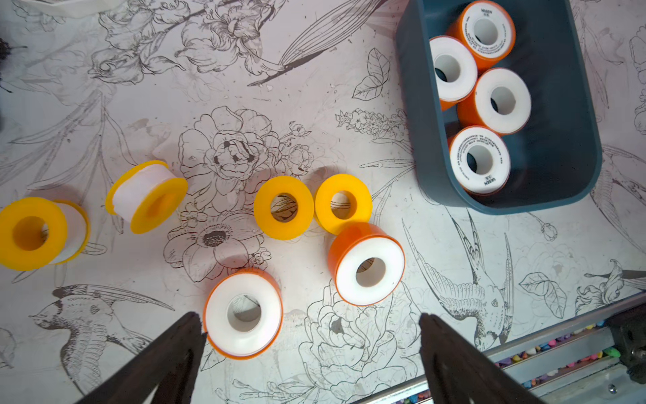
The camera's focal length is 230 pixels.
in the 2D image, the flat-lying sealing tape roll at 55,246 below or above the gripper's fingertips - Above
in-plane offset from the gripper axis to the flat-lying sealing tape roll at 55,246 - Left by 221 millimetres; down by 34 millimetres
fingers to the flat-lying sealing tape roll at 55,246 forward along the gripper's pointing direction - 94 millimetres
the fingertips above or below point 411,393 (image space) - Above
